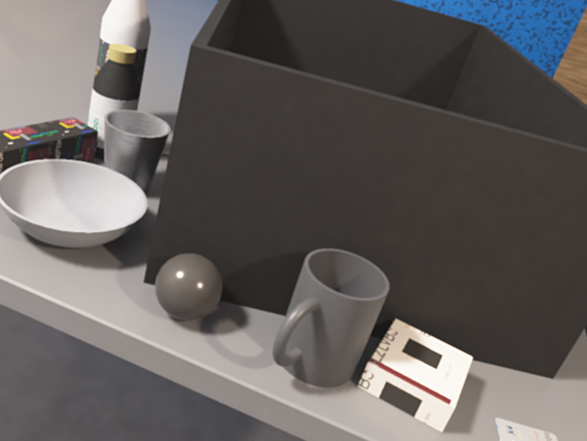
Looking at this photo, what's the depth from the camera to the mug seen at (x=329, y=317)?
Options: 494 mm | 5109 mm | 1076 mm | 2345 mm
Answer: 494 mm
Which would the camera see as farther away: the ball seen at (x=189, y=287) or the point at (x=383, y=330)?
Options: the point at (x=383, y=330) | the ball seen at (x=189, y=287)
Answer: the point at (x=383, y=330)
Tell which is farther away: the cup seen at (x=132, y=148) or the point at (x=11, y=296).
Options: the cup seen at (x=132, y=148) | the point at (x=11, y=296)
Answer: the cup seen at (x=132, y=148)
